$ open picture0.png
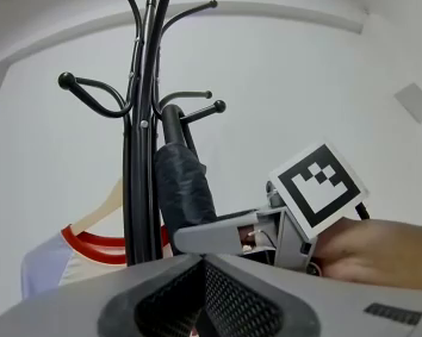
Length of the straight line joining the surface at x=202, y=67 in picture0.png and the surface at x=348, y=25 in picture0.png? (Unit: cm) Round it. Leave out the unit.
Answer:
103
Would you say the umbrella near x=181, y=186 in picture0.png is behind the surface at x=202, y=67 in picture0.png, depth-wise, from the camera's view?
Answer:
no
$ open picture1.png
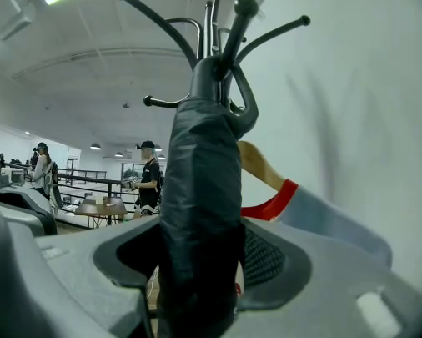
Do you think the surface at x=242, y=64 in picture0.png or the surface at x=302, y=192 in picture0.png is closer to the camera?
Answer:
surface at x=302, y=192 in picture0.png
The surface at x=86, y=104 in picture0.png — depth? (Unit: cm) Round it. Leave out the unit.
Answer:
20
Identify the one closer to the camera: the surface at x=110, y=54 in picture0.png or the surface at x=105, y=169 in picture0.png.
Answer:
surface at x=105, y=169 in picture0.png
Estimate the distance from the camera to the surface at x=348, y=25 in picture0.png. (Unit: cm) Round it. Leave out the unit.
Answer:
78
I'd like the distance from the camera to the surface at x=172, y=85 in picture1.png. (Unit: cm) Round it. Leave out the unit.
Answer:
296
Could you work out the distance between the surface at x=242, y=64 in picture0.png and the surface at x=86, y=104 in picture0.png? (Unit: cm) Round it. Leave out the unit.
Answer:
68
